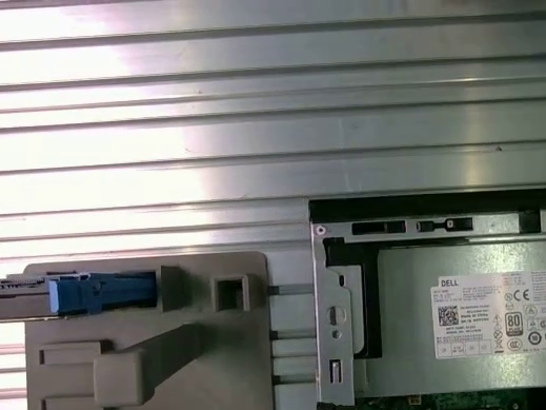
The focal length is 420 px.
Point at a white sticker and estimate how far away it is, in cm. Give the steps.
Pixel: (526, 311)
Edge pixels: (503, 273), (509, 353)
Size in the image = √((509 − 503)² + (353 − 273)²) = 80 px
True size ≈ 4.1 cm
Distance from the camera = focal length × true size / size in the image = 420 × 4.1 / 80 = 21.5 cm
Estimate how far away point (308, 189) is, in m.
0.378
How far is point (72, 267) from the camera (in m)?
0.371
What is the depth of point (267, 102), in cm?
38.1
